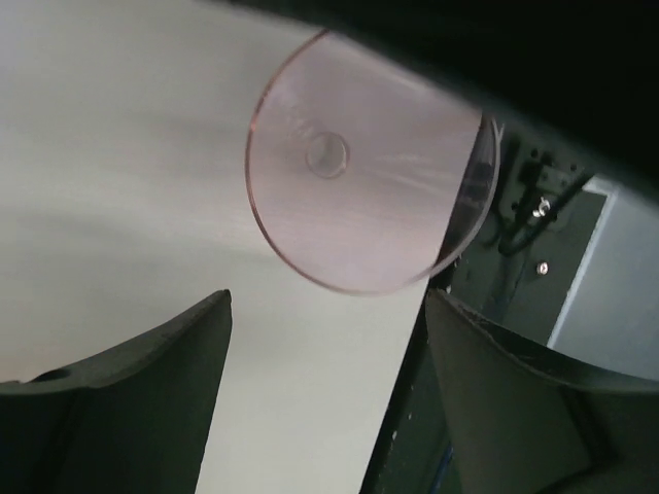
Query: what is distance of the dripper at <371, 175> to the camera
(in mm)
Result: It's roughly 272 mm from the lens.
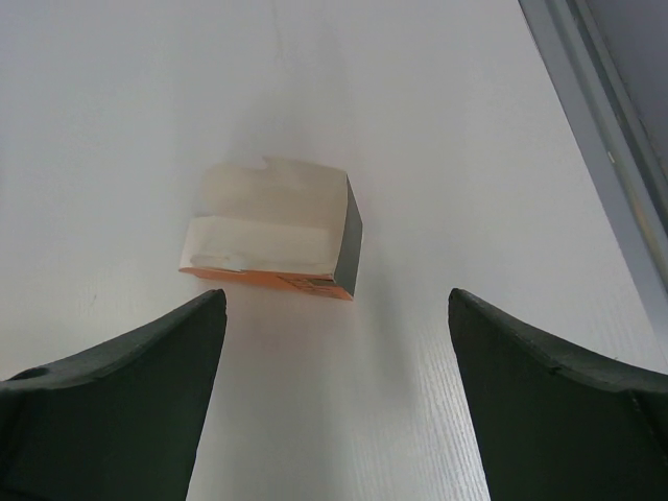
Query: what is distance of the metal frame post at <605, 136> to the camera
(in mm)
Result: It's roughly 331 mm from the lens.
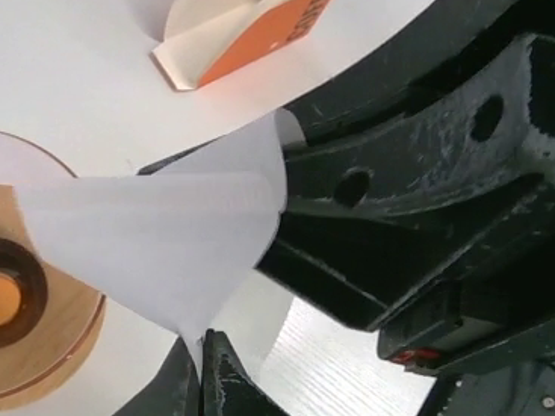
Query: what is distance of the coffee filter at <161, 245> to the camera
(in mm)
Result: It's roughly 152 mm from the lens.
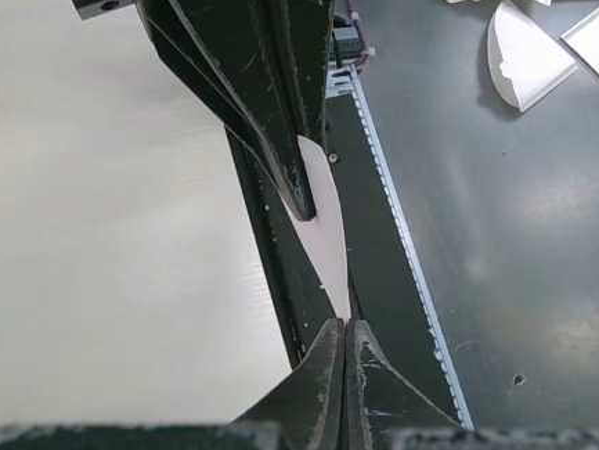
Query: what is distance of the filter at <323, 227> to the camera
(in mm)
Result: It's roughly 188 mm from the lens.
